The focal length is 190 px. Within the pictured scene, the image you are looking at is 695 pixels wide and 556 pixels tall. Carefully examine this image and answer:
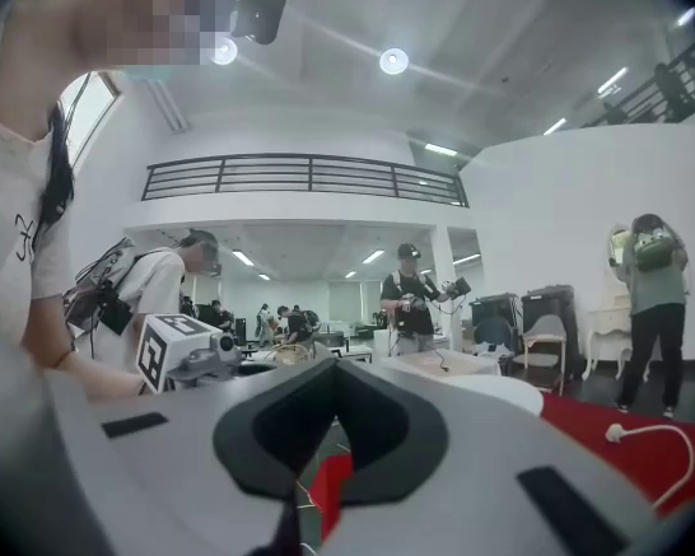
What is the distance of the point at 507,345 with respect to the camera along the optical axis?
4.853 feet

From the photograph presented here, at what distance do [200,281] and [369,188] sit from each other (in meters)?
4.79

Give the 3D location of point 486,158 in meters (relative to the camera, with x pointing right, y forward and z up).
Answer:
(2.233, 2.375, 1.885)

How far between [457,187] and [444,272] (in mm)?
1782

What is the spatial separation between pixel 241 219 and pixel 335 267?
2865 millimetres

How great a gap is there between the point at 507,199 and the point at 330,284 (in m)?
4.18

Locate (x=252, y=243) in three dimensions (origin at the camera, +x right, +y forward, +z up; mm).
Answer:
(-1855, 3509, 666)

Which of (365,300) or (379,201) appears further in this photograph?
(365,300)

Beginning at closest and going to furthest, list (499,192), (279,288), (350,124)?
(499,192), (350,124), (279,288)

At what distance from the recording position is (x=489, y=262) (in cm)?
254.8

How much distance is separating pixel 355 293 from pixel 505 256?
358.2 cm

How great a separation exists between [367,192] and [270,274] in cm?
333.7

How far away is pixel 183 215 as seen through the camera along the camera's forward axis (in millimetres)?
2250

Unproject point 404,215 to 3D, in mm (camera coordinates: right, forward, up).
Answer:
(842, 2715, 921)

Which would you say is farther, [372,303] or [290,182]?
[372,303]

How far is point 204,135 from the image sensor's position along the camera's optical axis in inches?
97.60

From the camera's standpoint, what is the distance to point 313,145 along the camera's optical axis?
2790mm

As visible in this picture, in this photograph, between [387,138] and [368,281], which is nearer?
[387,138]

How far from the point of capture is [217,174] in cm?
246.1

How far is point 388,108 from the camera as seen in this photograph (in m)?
2.93

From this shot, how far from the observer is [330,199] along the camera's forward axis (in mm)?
2596

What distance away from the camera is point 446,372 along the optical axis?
1006 millimetres

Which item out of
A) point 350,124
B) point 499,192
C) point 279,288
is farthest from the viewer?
point 279,288
